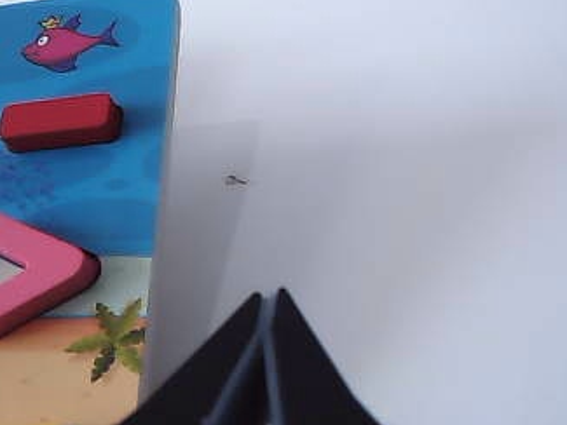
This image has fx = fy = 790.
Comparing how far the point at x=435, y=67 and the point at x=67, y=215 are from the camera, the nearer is the point at x=67, y=215.
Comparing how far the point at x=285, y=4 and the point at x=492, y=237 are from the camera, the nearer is the point at x=492, y=237.
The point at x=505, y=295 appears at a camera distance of 23.1 cm.
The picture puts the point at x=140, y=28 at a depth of 24.7 cm.
